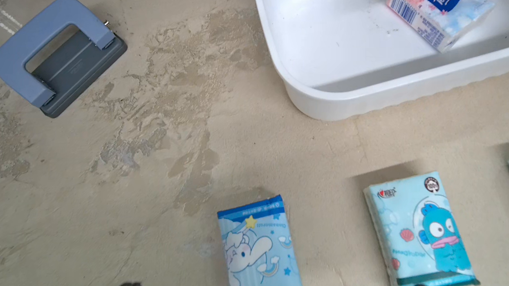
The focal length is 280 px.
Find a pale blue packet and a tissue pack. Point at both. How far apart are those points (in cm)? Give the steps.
Pale blue packet: at (264, 279), depth ≈ 18.6 cm
Tissue pack: at (425, 255), depth ≈ 18.2 cm
Gap in the image plane ≈ 10.8 cm
Depth gap = 18.6 − 18.2 = 0.4 cm
Total distance = √(gap in the image plane² + depth gap²) = √(10.8² + 0.4²) = 10.8 cm
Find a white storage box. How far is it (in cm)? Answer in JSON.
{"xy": [354, 63], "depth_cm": 26.2}
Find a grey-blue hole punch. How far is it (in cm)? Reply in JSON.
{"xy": [49, 86], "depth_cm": 27.6}
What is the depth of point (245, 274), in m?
0.19
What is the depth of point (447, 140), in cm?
23.3
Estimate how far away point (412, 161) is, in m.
0.23
